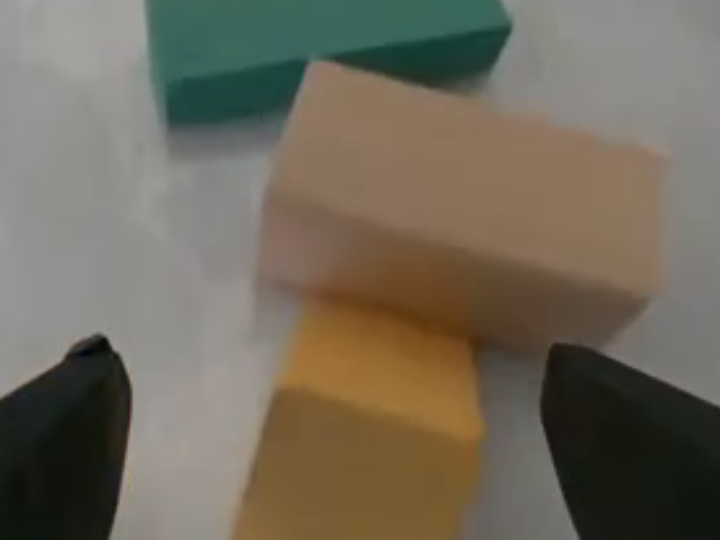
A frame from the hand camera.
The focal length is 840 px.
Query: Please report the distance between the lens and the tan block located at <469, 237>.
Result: Maybe 12.9 centimeters.
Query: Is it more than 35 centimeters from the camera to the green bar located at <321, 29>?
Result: No.
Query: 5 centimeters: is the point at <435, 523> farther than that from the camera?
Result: Yes.
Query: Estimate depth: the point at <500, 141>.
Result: Roughly 13.7 centimeters from the viewpoint.
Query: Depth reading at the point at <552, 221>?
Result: Somewhere near 13.3 centimeters.
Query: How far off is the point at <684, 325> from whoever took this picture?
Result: The depth is 16.6 centimeters.
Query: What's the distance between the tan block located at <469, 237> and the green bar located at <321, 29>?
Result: Straight line: 6.0 centimeters.
